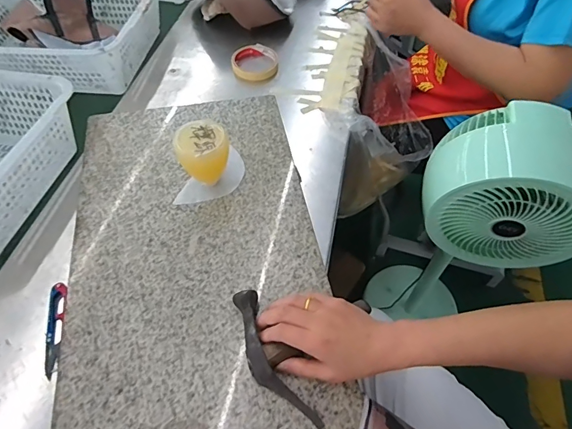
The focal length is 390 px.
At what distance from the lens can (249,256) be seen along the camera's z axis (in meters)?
0.494

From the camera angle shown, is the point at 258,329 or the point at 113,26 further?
the point at 113,26

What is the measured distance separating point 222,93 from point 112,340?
1.492 ft

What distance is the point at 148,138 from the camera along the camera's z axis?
60.9cm

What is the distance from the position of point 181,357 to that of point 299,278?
0.157m

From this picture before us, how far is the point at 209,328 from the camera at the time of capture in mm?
442

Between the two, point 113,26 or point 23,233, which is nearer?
point 23,233

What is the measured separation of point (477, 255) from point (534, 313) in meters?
0.314

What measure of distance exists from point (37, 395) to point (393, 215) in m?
1.309

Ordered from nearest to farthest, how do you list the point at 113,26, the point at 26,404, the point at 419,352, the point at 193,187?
the point at 419,352 < the point at 26,404 < the point at 193,187 < the point at 113,26

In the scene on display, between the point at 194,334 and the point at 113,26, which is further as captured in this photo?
the point at 113,26

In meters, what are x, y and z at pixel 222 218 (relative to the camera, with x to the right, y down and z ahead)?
(-0.084, 0.005, 0.527)

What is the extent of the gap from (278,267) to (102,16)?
2.427 feet

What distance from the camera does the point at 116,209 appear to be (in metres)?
0.532

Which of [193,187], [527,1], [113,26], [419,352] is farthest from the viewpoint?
[113,26]

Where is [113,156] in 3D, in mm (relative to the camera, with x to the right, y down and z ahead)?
(-255, -86, 588)

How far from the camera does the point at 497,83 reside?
68.1 cm

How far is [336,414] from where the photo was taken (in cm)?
39.4

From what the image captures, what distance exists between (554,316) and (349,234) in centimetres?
100.5

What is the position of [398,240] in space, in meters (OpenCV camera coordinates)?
(0.380, 0.088, 1.306)

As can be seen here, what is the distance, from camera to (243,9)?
748mm

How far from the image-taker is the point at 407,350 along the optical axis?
1.239 feet

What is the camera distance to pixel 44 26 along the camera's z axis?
762mm
